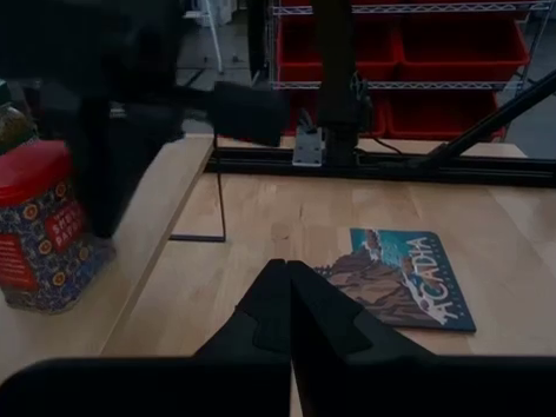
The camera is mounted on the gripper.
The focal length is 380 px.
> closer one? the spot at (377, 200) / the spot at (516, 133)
spot at (377, 200)
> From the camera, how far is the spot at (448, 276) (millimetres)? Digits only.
452
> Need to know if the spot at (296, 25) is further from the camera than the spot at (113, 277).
yes
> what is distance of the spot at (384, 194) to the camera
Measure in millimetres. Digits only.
631
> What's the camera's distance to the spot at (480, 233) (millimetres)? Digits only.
539
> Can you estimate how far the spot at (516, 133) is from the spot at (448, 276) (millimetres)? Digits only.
2890
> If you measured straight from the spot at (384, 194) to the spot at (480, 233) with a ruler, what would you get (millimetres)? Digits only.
150
